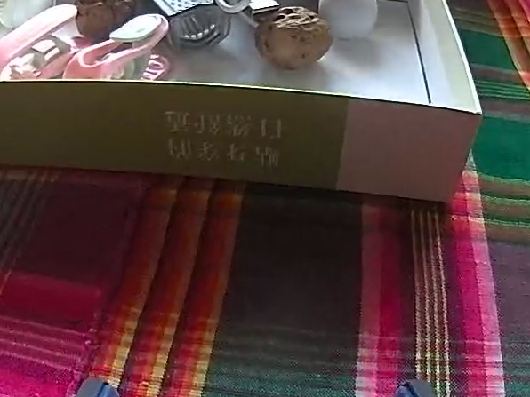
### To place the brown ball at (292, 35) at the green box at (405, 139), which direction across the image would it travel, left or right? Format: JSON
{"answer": "right"}

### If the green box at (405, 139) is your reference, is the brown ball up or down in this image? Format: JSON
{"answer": "up"}

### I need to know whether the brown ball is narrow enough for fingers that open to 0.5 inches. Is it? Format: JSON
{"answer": false}

